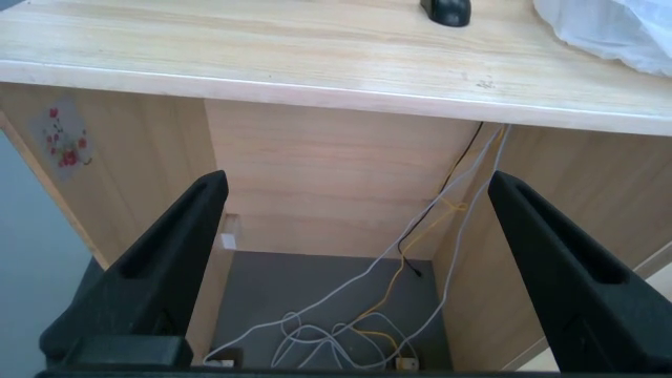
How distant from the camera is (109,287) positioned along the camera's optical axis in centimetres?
7.8

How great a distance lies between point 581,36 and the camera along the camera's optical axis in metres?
0.377

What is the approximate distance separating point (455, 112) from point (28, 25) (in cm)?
40.4

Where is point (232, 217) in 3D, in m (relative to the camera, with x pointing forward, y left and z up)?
(1.097, 0.309, -0.063)

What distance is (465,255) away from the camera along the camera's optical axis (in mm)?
1016

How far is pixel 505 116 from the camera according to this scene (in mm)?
308

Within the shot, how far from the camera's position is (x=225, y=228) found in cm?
108.0

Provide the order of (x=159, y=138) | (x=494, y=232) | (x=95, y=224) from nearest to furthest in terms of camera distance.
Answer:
(x=95, y=224) < (x=159, y=138) < (x=494, y=232)

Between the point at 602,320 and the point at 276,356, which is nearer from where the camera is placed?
the point at 602,320

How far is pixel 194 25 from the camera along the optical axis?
34.8cm

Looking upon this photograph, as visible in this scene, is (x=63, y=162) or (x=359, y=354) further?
(x=359, y=354)

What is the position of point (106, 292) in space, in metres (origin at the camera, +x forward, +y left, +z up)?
(0.077, 0.049, -0.021)

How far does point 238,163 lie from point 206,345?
0.547 meters

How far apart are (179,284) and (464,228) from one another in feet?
3.406

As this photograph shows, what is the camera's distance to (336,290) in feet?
3.849

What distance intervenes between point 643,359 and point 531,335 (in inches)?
30.86

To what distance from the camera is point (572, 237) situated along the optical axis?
98 mm

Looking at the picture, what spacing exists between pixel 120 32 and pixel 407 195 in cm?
84.7

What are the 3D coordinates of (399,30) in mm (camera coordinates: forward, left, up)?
(374, -75, 182)

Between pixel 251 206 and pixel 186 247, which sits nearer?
pixel 186 247

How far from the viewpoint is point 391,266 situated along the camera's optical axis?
124.3cm

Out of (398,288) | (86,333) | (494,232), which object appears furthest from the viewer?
(398,288)

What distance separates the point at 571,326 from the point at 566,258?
0.055 ft
